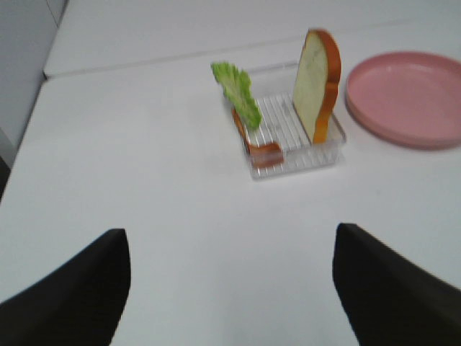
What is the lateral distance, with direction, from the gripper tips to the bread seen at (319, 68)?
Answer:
right by 12.4 cm
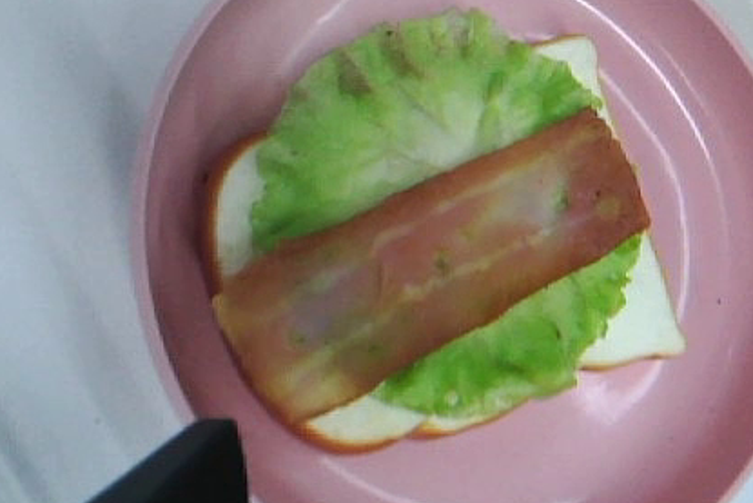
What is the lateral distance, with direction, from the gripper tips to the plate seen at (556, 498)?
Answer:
right by 1.6 cm
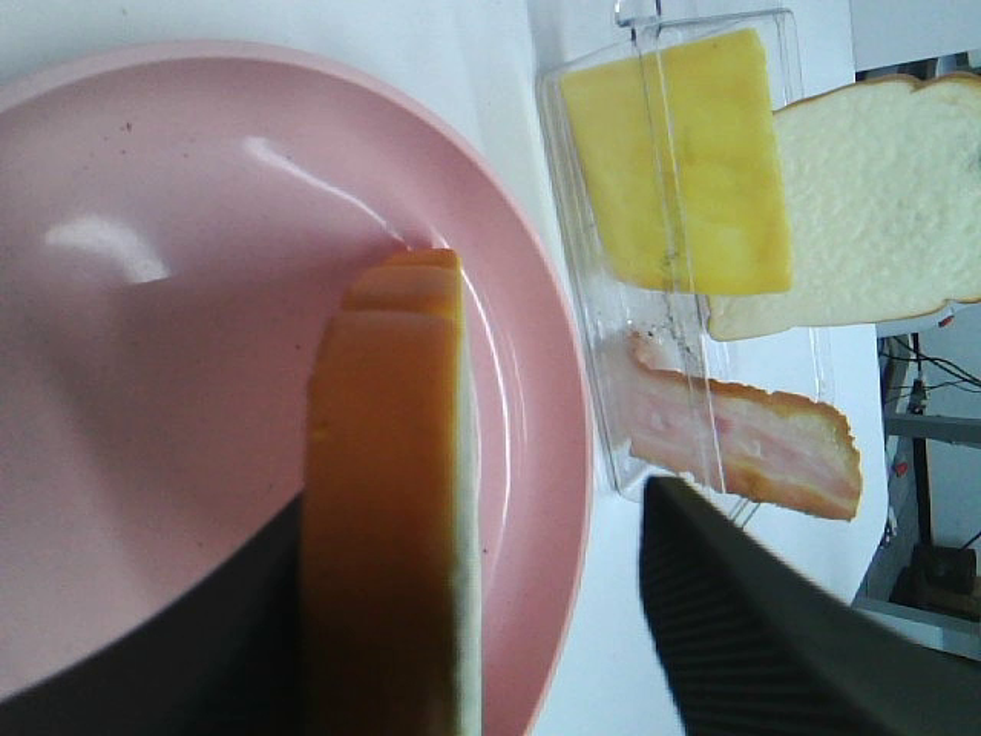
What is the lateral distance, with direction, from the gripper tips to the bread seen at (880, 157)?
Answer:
right by 16.5 cm
